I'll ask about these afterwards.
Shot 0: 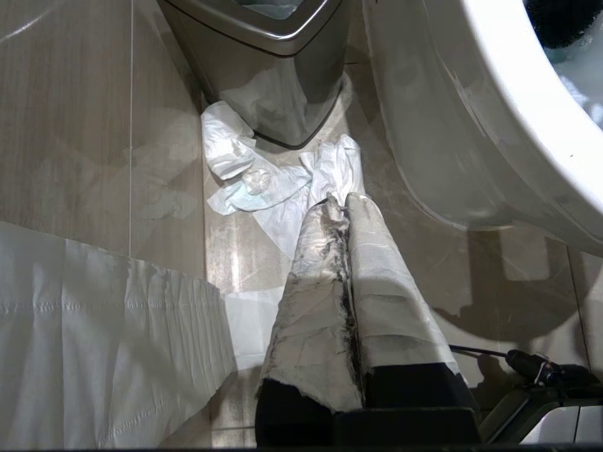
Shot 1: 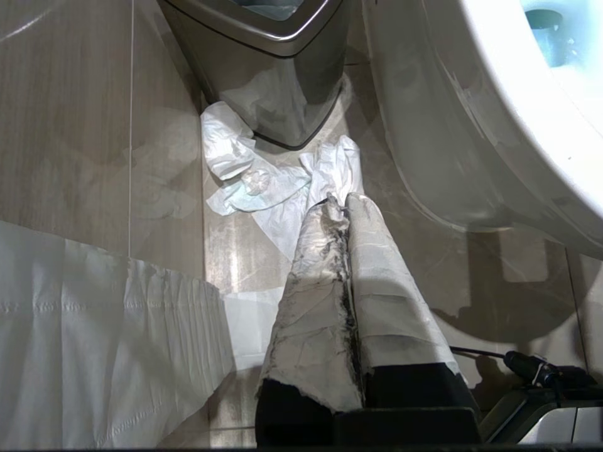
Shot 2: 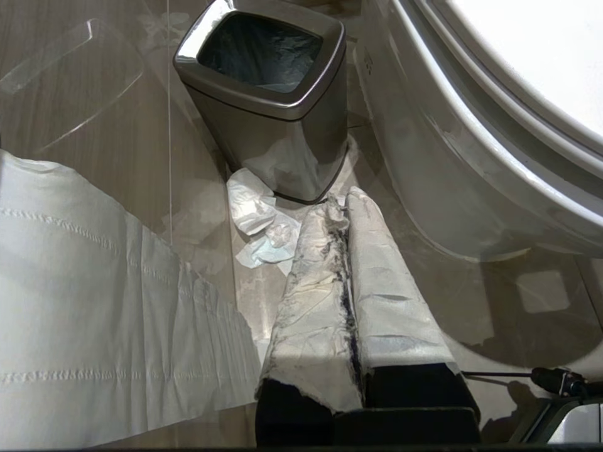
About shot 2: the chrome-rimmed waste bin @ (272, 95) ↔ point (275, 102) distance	1.4 cm.
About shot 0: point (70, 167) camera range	25.7 cm.
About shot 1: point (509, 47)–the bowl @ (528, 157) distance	7.7 cm.
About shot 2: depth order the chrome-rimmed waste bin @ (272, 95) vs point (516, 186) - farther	The chrome-rimmed waste bin @ (272, 95).
